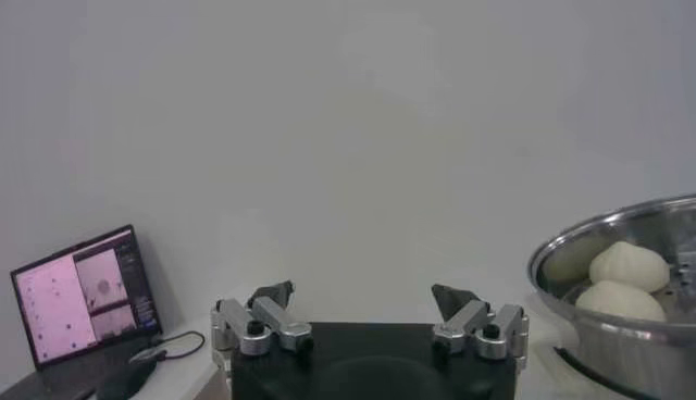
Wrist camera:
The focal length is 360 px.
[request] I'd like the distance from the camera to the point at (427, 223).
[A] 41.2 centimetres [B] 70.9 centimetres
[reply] [B]
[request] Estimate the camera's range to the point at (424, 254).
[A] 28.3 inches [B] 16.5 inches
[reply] [A]
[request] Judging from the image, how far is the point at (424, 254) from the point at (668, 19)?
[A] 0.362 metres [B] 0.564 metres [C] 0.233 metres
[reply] [B]
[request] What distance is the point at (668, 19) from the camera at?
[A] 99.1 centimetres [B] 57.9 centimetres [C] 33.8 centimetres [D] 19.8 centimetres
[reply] [B]
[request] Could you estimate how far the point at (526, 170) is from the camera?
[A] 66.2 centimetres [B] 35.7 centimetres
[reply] [A]
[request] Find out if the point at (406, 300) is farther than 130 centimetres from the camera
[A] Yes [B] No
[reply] [B]
